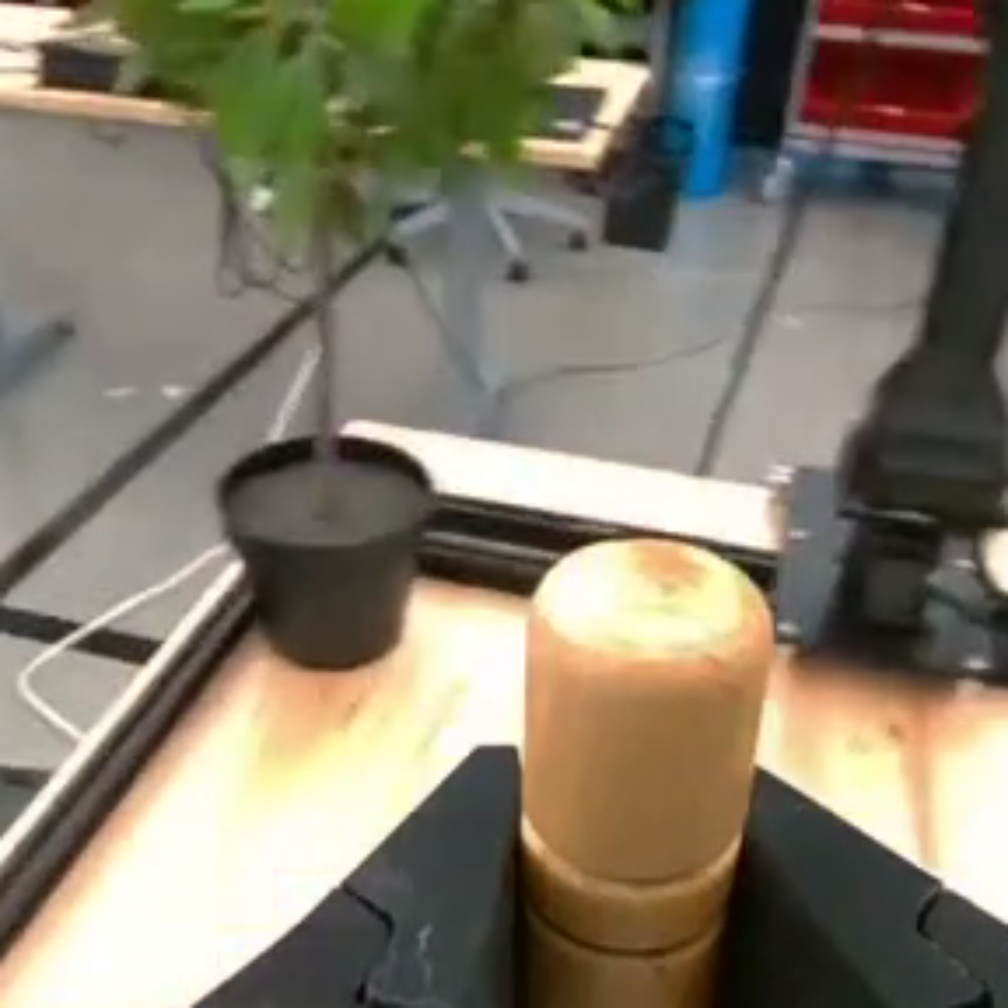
Prompt: Moving the dark pot near column 323, row 519 away from the photo's centre by pushing: which side is the pusher on, right or left? Format: JSON
Response: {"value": "right"}

Prompt: Taking x to grow rightward, would the offset dx = x_centre - x_object for the dark pot near column 323, row 519 be positive or negative? Format: JSON
Response: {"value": "positive"}

